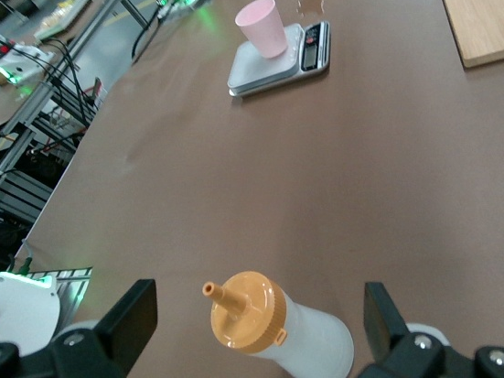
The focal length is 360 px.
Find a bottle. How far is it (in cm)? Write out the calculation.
Pixel: (257, 320)
Edges: (263, 357), (290, 299)
Apparent size = sqrt((290 - 263)**2 + (357 - 299)**2) = 64 px
Actual size ~ 4.3 cm
Distance from the camera = focal length * actual size / apparent size = 360 * 4.3 / 64 = 24.2 cm
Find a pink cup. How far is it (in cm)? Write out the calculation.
Pixel: (259, 21)
Edges: (252, 2), (270, 57)
Apparent size = sqrt((270 - 252)**2 + (57 - 2)**2) = 58 px
Actual size ~ 10.2 cm
Distance from the camera = focal length * actual size / apparent size = 360 * 10.2 / 58 = 63.3 cm
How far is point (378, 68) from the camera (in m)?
0.575
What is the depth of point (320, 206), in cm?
46.5
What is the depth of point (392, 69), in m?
0.558
